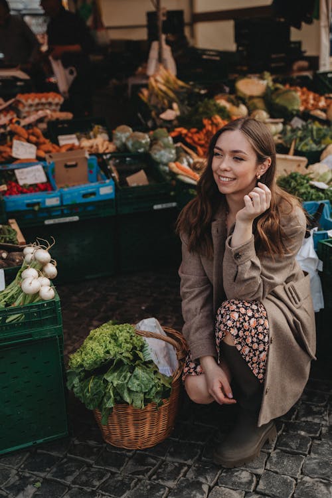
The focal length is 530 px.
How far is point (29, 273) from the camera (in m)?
2.71
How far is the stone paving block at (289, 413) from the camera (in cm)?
310.4
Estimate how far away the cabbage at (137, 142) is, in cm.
541.8
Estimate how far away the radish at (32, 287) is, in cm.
265.2
